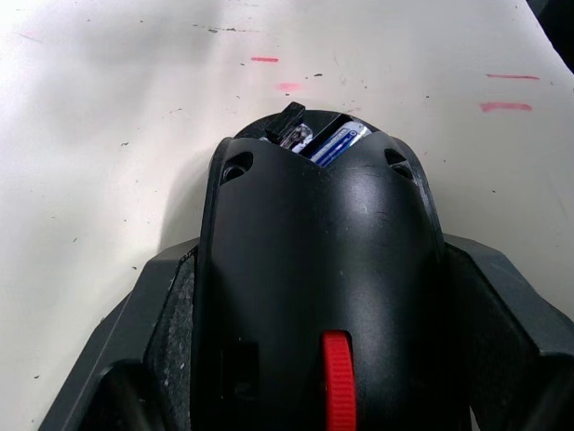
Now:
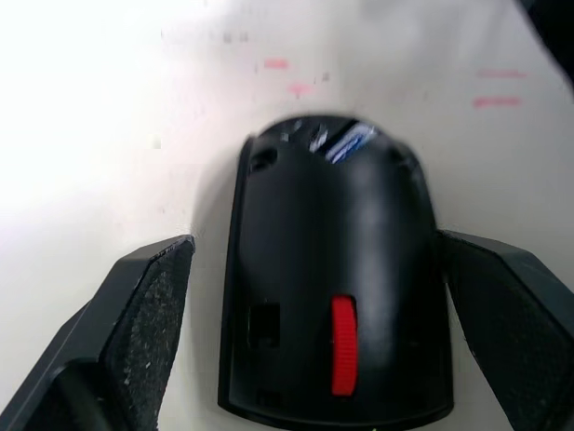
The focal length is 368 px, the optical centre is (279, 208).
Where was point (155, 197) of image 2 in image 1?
[119, 205]
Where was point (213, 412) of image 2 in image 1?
out of view
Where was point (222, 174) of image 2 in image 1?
[198, 179]
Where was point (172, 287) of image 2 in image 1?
on the gripper
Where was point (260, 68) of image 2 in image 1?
[246, 62]
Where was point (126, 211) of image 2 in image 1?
[84, 221]
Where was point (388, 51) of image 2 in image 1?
[386, 47]
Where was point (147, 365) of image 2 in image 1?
on the gripper
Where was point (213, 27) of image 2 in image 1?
[196, 18]
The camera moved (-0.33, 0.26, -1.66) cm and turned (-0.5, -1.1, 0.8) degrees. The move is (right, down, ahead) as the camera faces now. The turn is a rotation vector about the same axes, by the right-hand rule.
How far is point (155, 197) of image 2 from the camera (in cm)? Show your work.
Match in image 1: (119, 205)
Lens distortion: small
Without the rotation = (119, 205) rotated by (0.5, 1.1, -0.8) degrees = (127, 204)
Shift in x = 127 - 155 = -28 px
Pixels from centre = 127 - 279 = -152 px
Depth = (focal length × move right - pixels from centre × move ahead) / shift = (368 × (-0.33) - (-152) × (-1.66)) / (-28) = (-121.44 - 252.32) / (-28) = -373.76 / (-28) = 13.3 cm
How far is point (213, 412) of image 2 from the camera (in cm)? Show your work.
Match in image 1: out of view, so can't triangulate
Depth ≈ 9.7 cm
